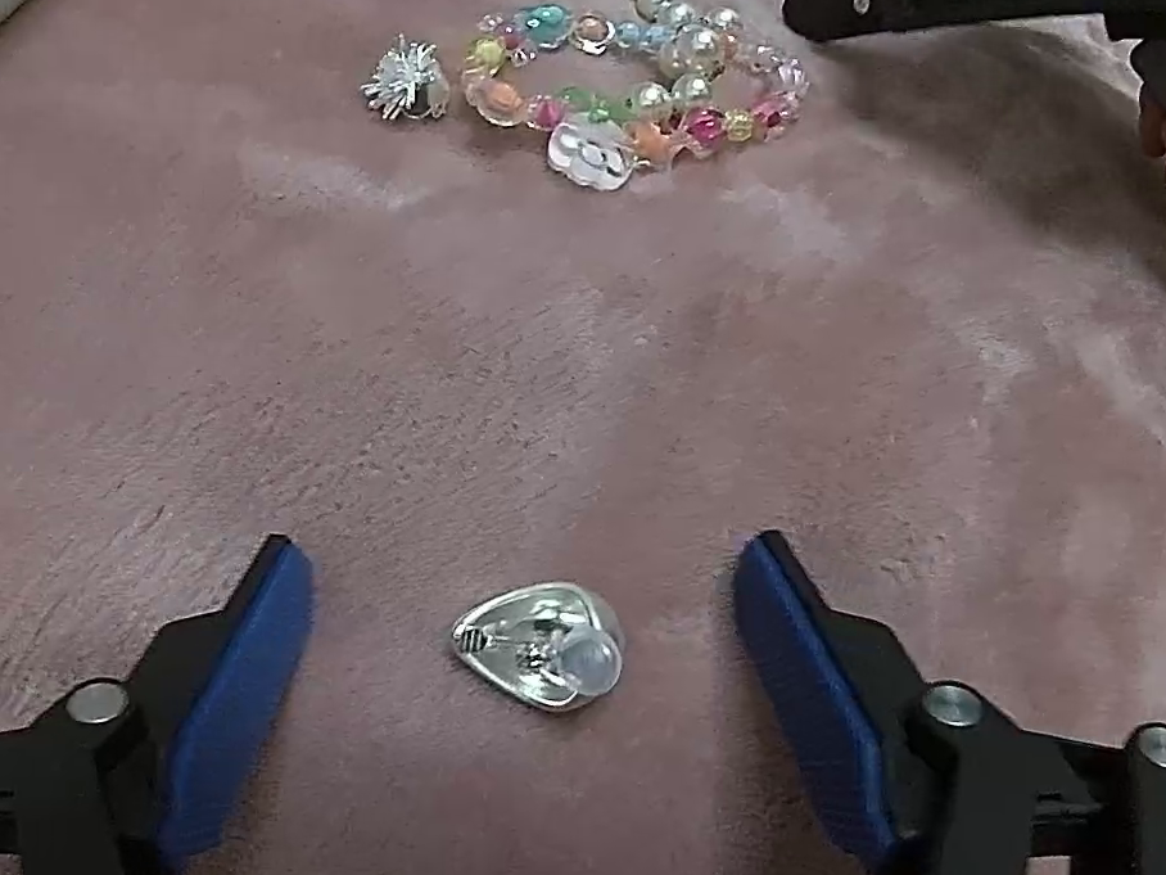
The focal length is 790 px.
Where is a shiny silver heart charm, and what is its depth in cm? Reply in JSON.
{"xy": [546, 644], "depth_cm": 10.7}
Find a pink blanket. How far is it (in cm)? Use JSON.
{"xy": [139, 307], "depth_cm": 13.0}
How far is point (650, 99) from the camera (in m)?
0.179
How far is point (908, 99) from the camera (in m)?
0.194
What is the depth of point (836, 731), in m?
0.073
